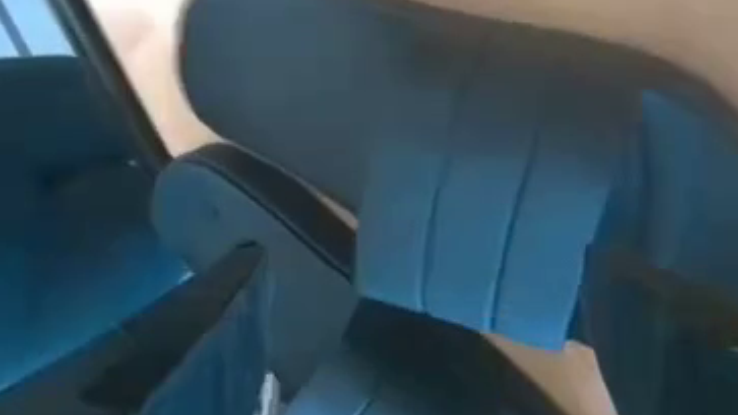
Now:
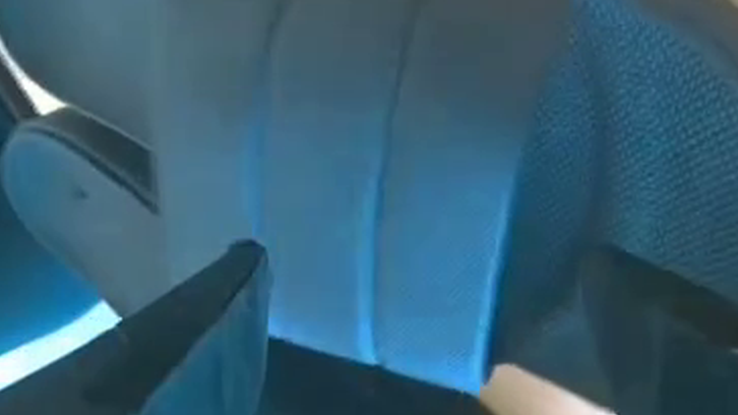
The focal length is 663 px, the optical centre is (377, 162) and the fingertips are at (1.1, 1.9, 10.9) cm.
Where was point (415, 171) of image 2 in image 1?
[538, 206]
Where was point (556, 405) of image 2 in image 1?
[593, 384]
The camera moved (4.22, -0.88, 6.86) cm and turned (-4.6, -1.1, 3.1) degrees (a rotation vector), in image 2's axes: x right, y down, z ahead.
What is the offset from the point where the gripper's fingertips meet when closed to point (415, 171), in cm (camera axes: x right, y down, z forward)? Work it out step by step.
In image 1: (538, 206)
Lens distortion: small
Without the rotation = (538, 206) rotated by (4.6, 1.1, -3.1) degrees = (552, 144)
Shift in x = 552 - 415 = 137 px
Pixels from centre = 552 - 377 = 175 px
Depth = (focal length * move right - pixels from centre * move ahead) / shift = (663 * 4.22 - 175 * 6.86) / 137 = (2797.86 - 1200.5) / 137 = 1597.36 / 137 = 11.7 cm
Right of the camera = (x - centre x) * depth / focal length = (415 - 377) * 11.7 / 663 = 0.7 cm
Down from the camera = (y - centre y) * depth / focal length = (171 - 162) * 11.7 / 663 = 0.2 cm
From the fingertips = (right, down, depth) - fingertips = (0.7, 0.2, 11.7) - (1.1, 1.9, 10.9) = (-0.4, -1.7, 0.8) cm
If I closed now, would that point be between the fingertips? maybe
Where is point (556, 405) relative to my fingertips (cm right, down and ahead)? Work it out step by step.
In image 1: (593, 384)
Lens distortion: small
Without the rotation = (593, 384) rotated by (4.6, 1.1, -3.1) degrees = (612, 315)
Shift in y = 315 - 405 = -90 px
Pixels from centre = 315 - 162 = 153 px
Depth = (focal length * move down - pixels from centre * move ahead) / shift = (663 * (-0.88) - 153 * 6.86) / (-90) = (-583.44 - 1049.58) / (-90) = -1633.02 / (-90) = 18.1 cm
Right of the camera = (x - centre x) * depth / focal length = (556 - 377) * 18.1 / 663 = 4.9 cm
Down from the camera = (y - centre y) * depth / focal length = (405 - 162) * 18.1 / 663 = 6.6 cm
From the fingertips = (right, down, depth) - fingertips = (4.9, 6.6, 18.1) - (1.1, 1.9, 10.9) = (3.8, 4.7, 7.2) cm
If I closed now, would that point be between the fingertips? no
